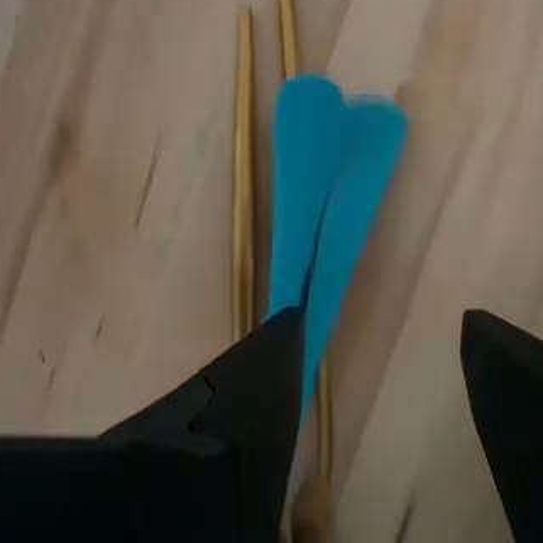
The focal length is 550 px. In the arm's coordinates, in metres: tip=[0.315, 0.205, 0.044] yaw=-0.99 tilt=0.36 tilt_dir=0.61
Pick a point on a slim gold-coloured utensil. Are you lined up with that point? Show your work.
Slim gold-coloured utensil: at (244, 78)
Spot straight below the gripper: (380, 311)
Gap right in the image ≈ -0.039 m
Gap up in the image ≈ 0.066 m
Image right, in the arm's axes = (cos(yaw), sin(yaw)) = (cos(-0.99), sin(-0.99)) = (0.549, -0.836)
Image up, in the arm's axes = (-sin(yaw), cos(yaw)) = (0.836, 0.549)
Move = gap right × image right + gap up × image up = -0.039 × (0.549, -0.836) + 0.066 × (0.836, 0.549) = (0.034, 0.069) m
Target = tip + move = (0.315, 0.205) + (0.034, 0.069) = (0.349, 0.274) m
Length of the move = √(0.034² + 0.069²) = 0.077 m
Lined up (within 0.02 m)? 0.077 ≥ 0.02, so no
